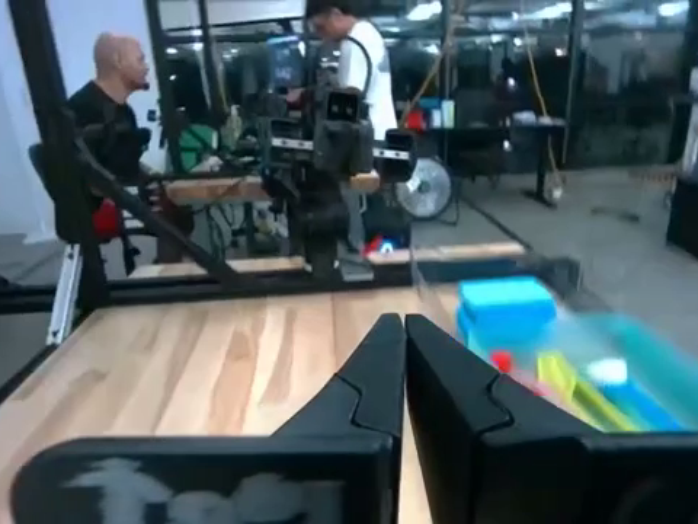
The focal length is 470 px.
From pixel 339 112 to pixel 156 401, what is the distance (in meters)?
0.406

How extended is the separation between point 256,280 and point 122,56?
1575mm

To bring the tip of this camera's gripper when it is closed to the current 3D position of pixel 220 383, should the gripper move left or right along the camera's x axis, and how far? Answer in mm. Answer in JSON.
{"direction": "left", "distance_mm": 162}

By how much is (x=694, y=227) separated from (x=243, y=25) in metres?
3.666

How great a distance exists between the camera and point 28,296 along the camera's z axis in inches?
30.65

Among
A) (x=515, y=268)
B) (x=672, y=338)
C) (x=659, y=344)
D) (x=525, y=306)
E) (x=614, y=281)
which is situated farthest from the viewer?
(x=614, y=281)

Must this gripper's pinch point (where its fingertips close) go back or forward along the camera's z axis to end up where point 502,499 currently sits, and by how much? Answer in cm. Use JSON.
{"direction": "back", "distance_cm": 5.7}

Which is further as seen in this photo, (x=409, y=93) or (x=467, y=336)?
(x=409, y=93)

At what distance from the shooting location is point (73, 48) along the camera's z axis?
298.6cm

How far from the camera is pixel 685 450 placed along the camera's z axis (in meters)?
0.034

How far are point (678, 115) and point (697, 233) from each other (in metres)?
2.381

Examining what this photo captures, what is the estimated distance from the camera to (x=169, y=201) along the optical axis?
1.846m

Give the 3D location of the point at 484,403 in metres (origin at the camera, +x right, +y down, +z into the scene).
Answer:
(0.019, 0.020, 0.065)

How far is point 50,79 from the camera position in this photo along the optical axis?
642 millimetres

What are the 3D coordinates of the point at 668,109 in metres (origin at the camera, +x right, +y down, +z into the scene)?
(3.322, -1.581, 4.723)

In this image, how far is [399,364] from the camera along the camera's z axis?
0.078 metres

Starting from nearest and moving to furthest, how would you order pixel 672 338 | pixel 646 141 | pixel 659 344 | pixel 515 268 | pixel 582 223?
pixel 659 344
pixel 515 268
pixel 672 338
pixel 582 223
pixel 646 141

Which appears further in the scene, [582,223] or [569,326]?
[582,223]

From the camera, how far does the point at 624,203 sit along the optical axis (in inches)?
177.38

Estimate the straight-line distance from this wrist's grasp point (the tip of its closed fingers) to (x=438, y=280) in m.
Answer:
0.696

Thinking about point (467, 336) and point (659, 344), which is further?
point (467, 336)

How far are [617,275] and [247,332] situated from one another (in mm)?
2925

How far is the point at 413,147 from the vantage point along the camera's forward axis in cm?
61.1

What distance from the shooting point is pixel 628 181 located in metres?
5.220

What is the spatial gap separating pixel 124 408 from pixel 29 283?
0.437 metres

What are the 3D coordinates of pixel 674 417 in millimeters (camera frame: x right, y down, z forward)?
(308, 147, 432)

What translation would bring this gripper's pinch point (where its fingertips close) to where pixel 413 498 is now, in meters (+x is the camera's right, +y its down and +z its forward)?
(0.038, 0.175, 0.275)
